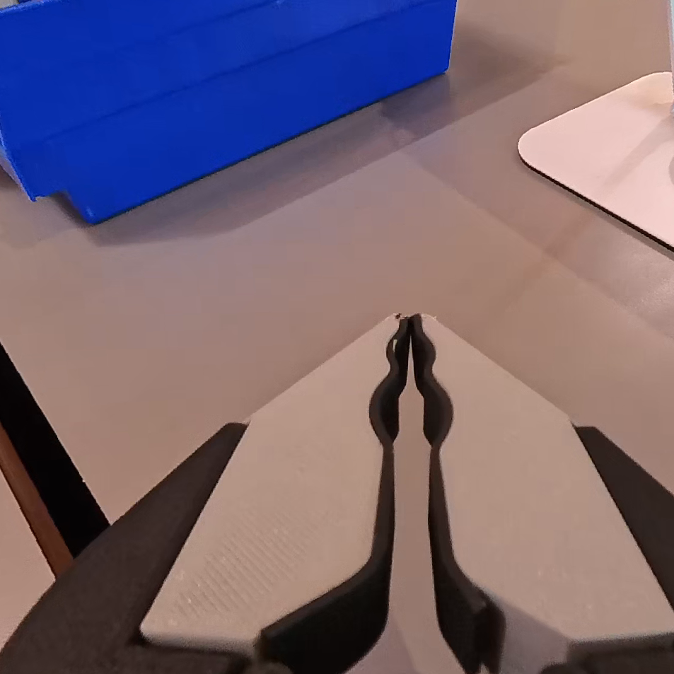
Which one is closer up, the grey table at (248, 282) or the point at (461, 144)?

Looking at the grey table at (248, 282) and the point at (461, 144), the camera sits closer to the grey table at (248, 282).

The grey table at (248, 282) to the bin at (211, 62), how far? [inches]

The distance of the grey table at (248, 282) from the bin at (211, 62) is about 4.5 inches.

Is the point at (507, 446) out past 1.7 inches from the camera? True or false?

True.

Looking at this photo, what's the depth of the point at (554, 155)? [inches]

The camera sees the point at (554, 155) at a depth of 12.7 inches.

